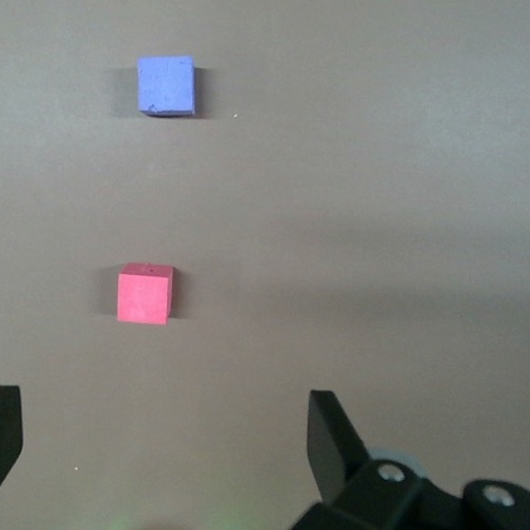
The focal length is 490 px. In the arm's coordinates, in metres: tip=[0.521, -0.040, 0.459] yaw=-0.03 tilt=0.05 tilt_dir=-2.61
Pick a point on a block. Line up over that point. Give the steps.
Block: at (165, 77)
Going straight down, the gripper lands at: (203, 240)
Error right in the image ≈ -0.039 m
Error up in the image ≈ 0.194 m
Image right, in the arm's axes = (cos(yaw), sin(yaw)) = (cos(-0.03), sin(-0.03)) = (1.000, -0.030)
Image up, in the arm's axes = (-sin(yaw), cos(yaw)) = (0.030, 1.000)
Move = error right · image right + error up · image up = -0.039 · (1.000, -0.030) + 0.194 · (0.030, 1.000) = (-0.033, 0.195) m
New position = tip + move = (0.521, -0.040) + (-0.033, 0.195) = (0.488, 0.155) m
Length of the move = √((-0.033)² + 0.195²) = 0.198 m
Already lined up (within 0.02 m)? 0.198 ≥ 0.02, so no
